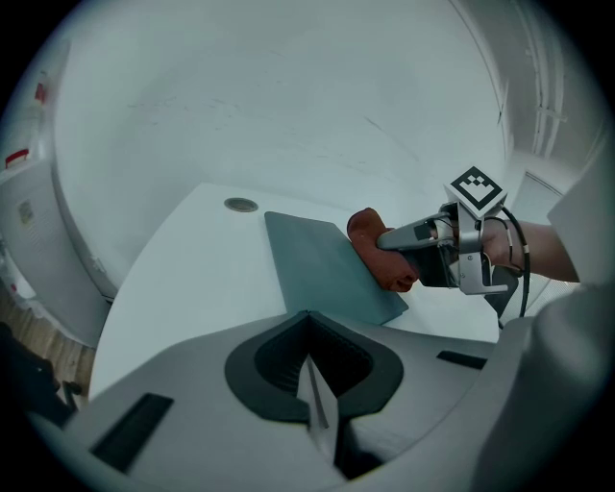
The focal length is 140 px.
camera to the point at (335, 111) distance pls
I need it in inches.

12.9 in

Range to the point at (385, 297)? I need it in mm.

183 mm

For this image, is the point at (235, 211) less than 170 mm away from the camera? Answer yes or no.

No

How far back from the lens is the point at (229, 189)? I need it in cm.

32.4 cm

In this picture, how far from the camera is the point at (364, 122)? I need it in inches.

14.4 in

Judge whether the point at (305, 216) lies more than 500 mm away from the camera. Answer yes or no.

No

